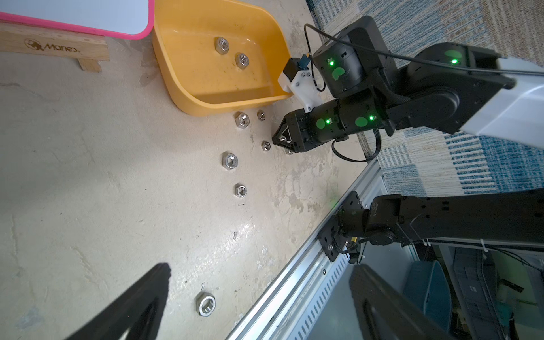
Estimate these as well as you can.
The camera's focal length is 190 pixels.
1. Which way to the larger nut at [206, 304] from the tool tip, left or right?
left
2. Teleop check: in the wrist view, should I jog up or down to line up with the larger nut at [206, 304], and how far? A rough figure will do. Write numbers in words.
down twenty centimetres
